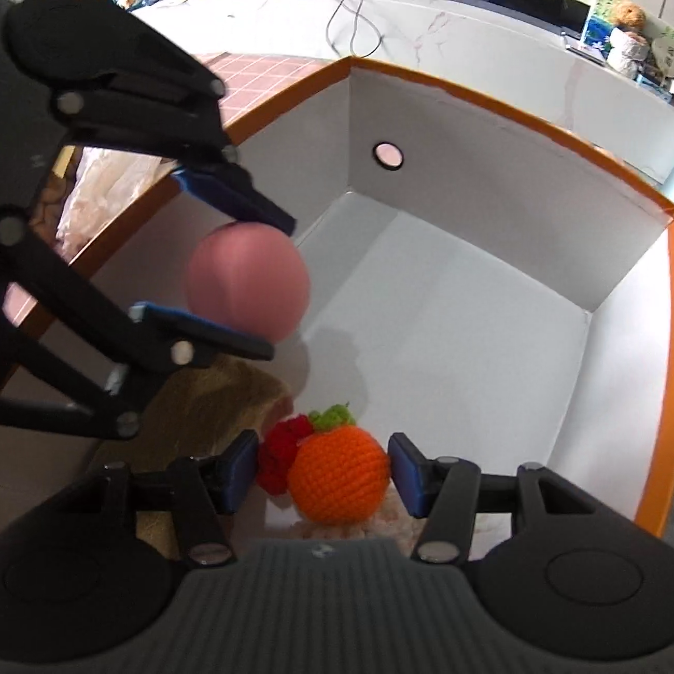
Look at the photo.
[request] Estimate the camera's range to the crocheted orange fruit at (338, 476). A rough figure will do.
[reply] Around 4in.
